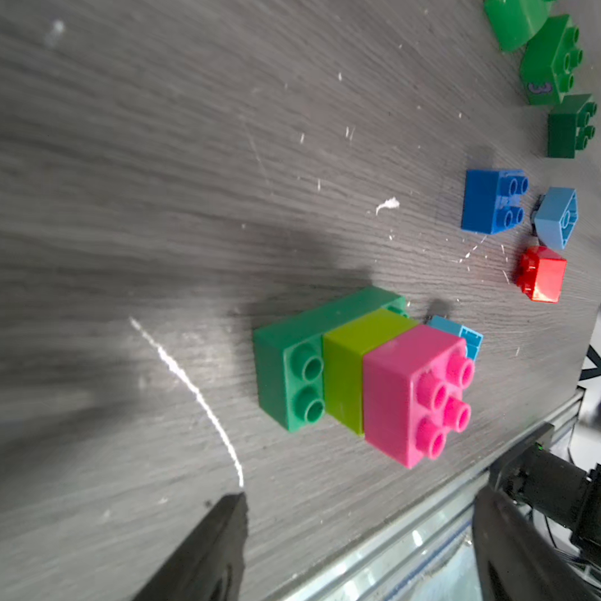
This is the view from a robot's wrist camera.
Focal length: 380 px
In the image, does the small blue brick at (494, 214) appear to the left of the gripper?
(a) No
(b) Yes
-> (a)
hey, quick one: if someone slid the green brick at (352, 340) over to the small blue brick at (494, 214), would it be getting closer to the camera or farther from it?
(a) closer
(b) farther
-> (b)
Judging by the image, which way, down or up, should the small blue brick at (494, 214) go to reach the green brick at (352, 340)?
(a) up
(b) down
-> (b)
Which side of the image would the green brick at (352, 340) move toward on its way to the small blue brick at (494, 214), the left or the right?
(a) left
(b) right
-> (b)
